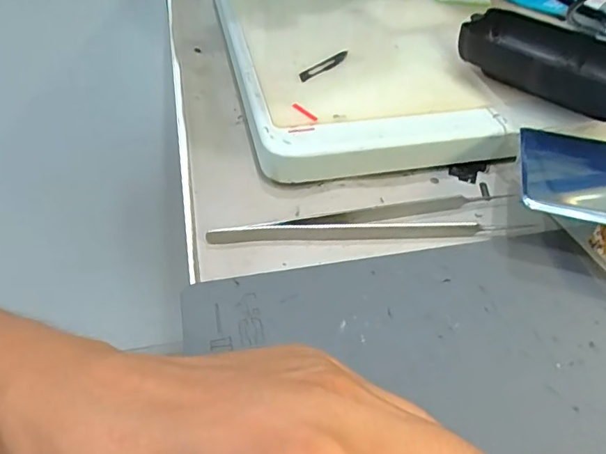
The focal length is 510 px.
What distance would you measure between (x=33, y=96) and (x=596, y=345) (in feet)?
2.14

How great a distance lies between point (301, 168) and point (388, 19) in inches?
7.15

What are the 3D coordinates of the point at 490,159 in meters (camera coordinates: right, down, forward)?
(0.106, -0.038, 0.290)

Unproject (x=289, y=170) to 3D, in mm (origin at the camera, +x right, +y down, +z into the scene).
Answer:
(-7, -29, 263)

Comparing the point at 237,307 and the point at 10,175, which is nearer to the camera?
the point at 237,307

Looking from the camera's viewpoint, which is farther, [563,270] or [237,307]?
[563,270]

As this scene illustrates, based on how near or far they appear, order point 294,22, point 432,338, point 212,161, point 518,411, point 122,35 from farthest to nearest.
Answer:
point 122,35 > point 294,22 > point 212,161 > point 432,338 > point 518,411

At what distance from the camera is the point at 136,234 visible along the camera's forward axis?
77.3 centimetres

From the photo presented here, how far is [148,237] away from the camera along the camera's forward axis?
2.550 feet

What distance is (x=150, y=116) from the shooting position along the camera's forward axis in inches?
25.42

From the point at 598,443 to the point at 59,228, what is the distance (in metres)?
0.74

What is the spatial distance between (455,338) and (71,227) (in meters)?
0.69

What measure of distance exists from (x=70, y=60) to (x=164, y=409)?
1.890ft

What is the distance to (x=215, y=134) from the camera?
1.013 ft

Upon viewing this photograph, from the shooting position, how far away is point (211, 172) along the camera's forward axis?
0.28 m

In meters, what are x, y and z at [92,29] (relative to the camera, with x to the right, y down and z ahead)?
(-0.230, -0.217, 0.562)

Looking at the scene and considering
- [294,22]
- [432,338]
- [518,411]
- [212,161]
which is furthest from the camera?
[294,22]

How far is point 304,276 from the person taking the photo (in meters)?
0.23

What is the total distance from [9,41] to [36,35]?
33 mm

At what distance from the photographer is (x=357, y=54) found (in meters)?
0.33

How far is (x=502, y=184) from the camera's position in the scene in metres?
0.29

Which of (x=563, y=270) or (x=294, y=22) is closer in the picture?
(x=563, y=270)

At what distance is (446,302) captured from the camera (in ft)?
0.71
